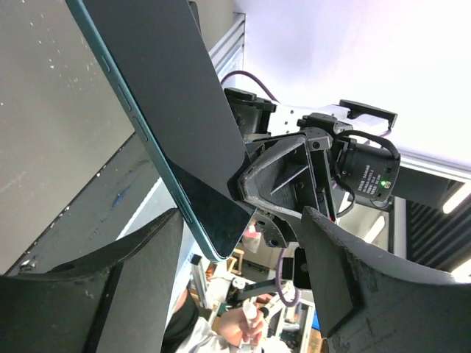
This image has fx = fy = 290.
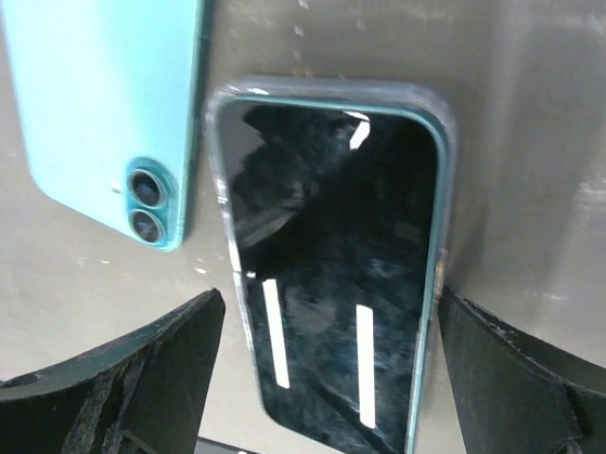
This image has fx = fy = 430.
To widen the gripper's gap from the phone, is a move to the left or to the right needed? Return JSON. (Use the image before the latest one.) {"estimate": "right"}
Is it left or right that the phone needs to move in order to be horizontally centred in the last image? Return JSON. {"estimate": "right"}
